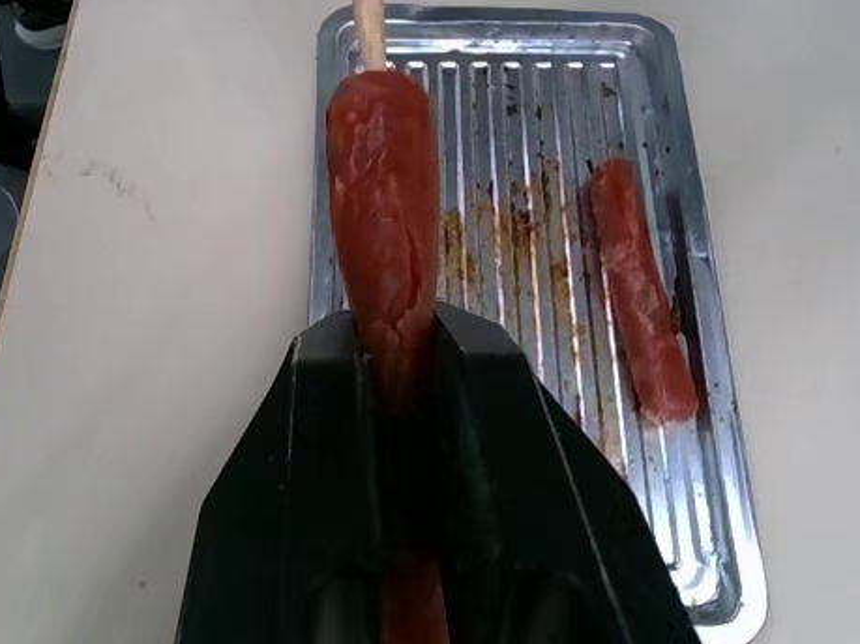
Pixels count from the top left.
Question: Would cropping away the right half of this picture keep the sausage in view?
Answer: no

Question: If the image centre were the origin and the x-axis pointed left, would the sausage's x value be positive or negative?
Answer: negative

